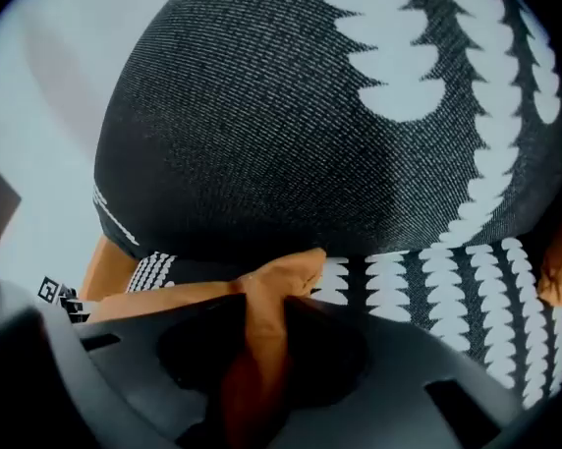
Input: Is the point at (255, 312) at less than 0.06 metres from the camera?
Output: no
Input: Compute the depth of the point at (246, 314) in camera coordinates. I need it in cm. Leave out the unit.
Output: 9.1
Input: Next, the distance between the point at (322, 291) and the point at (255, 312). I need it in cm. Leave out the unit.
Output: 8.4
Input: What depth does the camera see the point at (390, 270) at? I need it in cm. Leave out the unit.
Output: 13.0
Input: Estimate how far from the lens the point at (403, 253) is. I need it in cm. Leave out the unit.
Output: 13.4
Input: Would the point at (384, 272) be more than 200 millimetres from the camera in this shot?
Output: no
